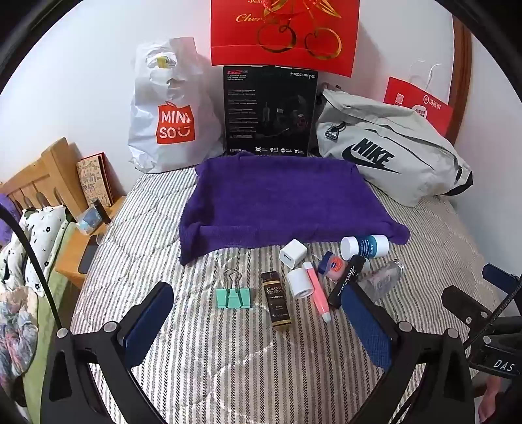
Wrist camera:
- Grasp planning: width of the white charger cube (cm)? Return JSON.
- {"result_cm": 3.8}
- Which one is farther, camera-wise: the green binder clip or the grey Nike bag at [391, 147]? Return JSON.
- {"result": "grey Nike bag"}
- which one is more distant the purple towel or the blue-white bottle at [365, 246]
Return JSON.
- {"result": "purple towel"}
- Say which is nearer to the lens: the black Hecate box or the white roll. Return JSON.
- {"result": "white roll"}
